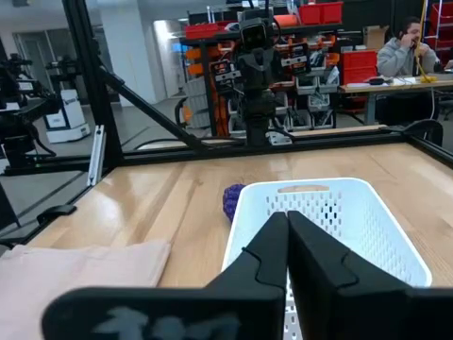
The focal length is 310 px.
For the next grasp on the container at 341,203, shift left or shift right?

Right.

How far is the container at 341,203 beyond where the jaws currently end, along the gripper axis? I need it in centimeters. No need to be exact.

Approximately 23 cm.

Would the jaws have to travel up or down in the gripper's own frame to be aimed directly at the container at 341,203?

Down.

